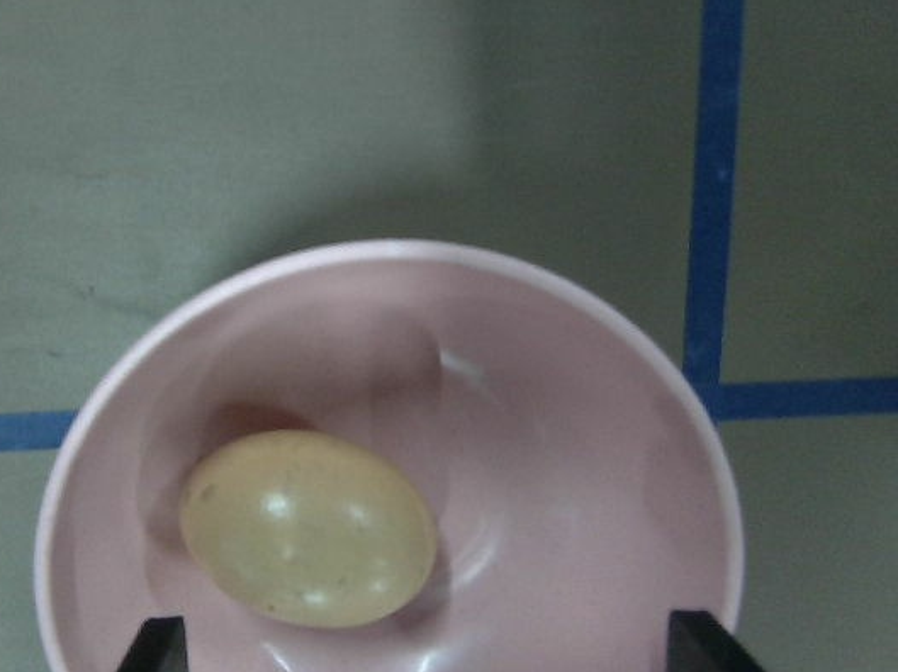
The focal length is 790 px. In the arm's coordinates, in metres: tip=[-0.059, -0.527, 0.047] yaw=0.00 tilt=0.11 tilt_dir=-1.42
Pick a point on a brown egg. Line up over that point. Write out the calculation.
Brown egg: at (304, 525)
Spot straight below the gripper: (413, 593)
Offset right in the image ≈ -0.024 m
Offset up in the image ≈ 0.017 m
Image right, in the arm's axes = (cos(yaw), sin(yaw)) = (cos(0.00), sin(0.00)) = (1.000, 0.000)
Image up, in the arm's axes = (-sin(yaw), cos(yaw)) = (0.000, 1.000)
Move = offset right × image right + offset up × image up = -0.024 × (1.000, 0.000) + 0.017 × (0.000, 1.000) = (-0.024, 0.017) m
Goal = tip + move = (-0.059, -0.527) + (-0.024, 0.017) = (-0.083, -0.510) m
Length of the move = √((-0.024)² + 0.017²) = 0.029 m
Lined up before the move (within 0.02 m)? 0.029 ≥ 0.02, so no
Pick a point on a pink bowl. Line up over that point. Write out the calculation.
Pink bowl: at (561, 448)
Spot straight below the gripper: (413, 593)
Offset right in the image ≈ 0.036 m
Offset up in the image ≈ 0.028 m
Image right, in the arm's axes = (cos(yaw), sin(yaw)) = (cos(0.00), sin(0.00)) = (1.000, 0.000)
Image up, in the arm's axes = (-sin(yaw), cos(yaw)) = (0.000, 1.000)
Move = offset right × image right + offset up × image up = 0.036 × (1.000, 0.000) + 0.028 × (0.000, 1.000) = (0.036, 0.028) m
Goal = tip + move = (-0.059, -0.527) + (0.036, 0.028) = (-0.023, -0.499) m
Length of the move = √(0.036² + 0.028²) = 0.046 m
Lined up before the move (within 0.02 m)? 0.046 ≥ 0.02, so no
